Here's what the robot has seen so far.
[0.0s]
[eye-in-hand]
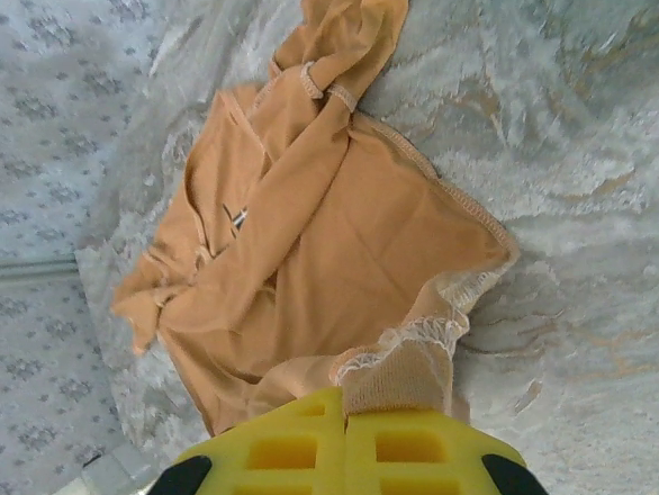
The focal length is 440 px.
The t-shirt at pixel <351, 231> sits 32.3 centimeters from the camera.
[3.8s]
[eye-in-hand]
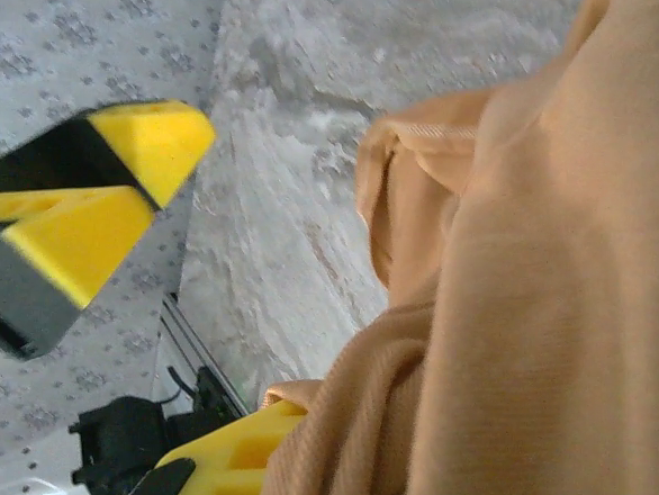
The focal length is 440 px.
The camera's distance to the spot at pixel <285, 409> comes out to 8.0 centimeters.
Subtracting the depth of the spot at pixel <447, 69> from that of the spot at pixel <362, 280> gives 6.0 centimeters.
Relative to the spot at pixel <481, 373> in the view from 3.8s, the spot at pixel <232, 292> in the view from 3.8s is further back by 45.2 centimeters.
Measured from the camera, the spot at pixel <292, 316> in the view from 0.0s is 36.2 centimeters away.
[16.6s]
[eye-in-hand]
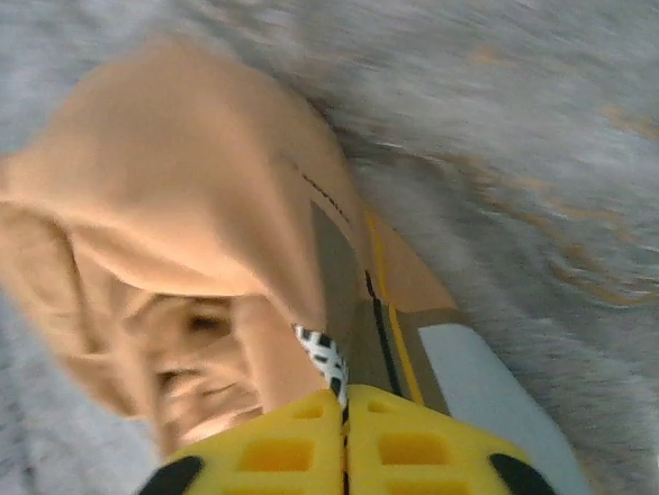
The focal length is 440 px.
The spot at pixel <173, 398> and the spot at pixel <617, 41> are 24.5 centimeters apart.
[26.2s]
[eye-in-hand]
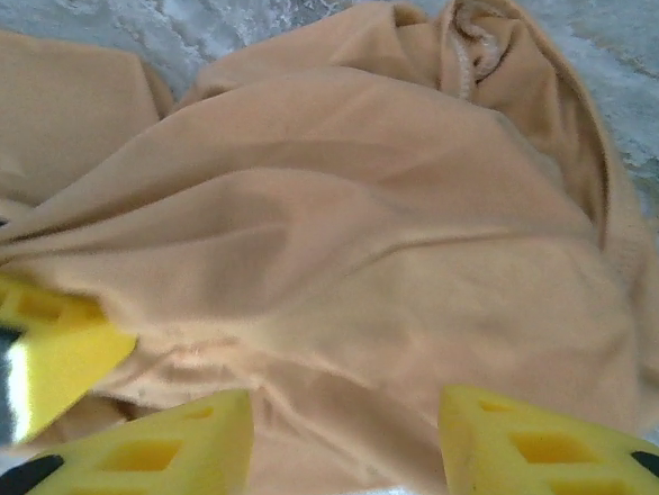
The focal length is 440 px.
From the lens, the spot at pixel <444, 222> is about 11.8 centimeters away.
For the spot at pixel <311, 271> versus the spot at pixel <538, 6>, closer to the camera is the spot at pixel <311, 271>.
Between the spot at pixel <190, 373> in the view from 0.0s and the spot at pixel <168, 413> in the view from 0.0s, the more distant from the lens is the spot at pixel <168, 413> in the view from 0.0s.
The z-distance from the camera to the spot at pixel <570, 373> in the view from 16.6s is 15.3 centimeters.
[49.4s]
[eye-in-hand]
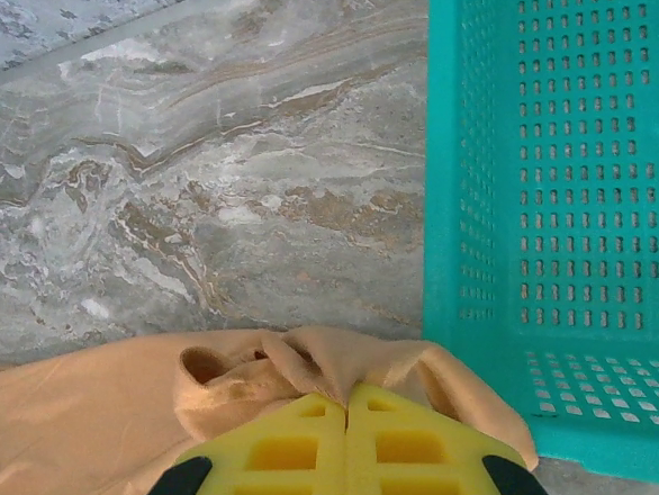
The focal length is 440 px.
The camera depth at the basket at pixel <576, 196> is 27.1 centimeters.
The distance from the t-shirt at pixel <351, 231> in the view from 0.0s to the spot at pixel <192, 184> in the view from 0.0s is 22.7 centimeters.
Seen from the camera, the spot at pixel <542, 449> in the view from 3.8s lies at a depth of 5.8 centimeters.
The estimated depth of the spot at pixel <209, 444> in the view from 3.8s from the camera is 6.9 centimeters.
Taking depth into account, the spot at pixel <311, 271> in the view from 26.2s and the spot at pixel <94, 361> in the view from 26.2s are 7.0 centimeters apart.
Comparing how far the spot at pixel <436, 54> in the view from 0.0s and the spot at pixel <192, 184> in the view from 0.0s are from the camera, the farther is the spot at pixel <192, 184> in the view from 0.0s.
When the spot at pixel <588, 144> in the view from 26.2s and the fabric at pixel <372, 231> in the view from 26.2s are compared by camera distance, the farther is the spot at pixel <588, 144> in the view from 26.2s.
